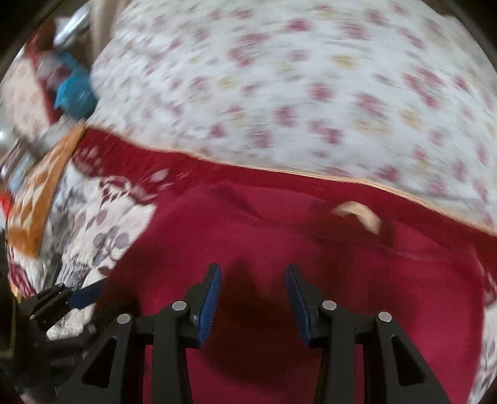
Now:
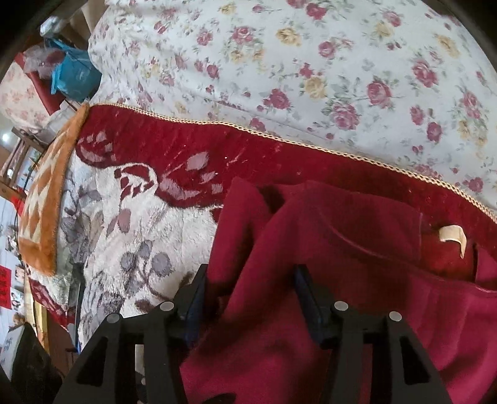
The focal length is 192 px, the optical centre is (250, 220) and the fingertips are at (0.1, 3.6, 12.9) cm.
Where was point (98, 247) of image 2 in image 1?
[77, 237]
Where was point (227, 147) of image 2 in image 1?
[182, 167]
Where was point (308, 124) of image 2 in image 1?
[236, 148]
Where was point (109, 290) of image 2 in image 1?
[80, 261]
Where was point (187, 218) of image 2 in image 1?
[147, 211]
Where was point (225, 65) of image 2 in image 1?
[187, 106]
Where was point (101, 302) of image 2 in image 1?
[72, 273]
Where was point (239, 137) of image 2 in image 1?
[192, 161]
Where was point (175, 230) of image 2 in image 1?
[136, 218]
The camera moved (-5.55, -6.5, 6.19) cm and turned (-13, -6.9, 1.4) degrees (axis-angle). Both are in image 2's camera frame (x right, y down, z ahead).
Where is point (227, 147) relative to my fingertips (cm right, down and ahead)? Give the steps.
Match in image 1: (182, 167)
Lens distortion: too large to triangulate
Depth by eye ~ 23.0 cm
Right of the camera ~ -2.9 cm
Down from the camera ~ -9.3 cm
From the fingertips = (right, down, depth) - fingertips = (-2.9, -9.3, 23.0) - (0.1, 3.6, 12.9) = (-3.0, -12.9, 10.1) cm
Would closing now pinch that exact spot? no
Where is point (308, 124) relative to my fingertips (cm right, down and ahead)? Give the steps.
Match in image 1: (236, 148)
Lens distortion: too large to triangulate
Depth by eye ~ 19.0 cm
Right of the camera ~ 6.5 cm
Down from the camera ~ -10.8 cm
From the fingertips = (right, down, depth) - fingertips = (6.5, -10.8, 19.0) - (0.1, 3.6, 12.9) = (6.4, -14.4, 6.1) cm
Would closing now pinch that exact spot? no
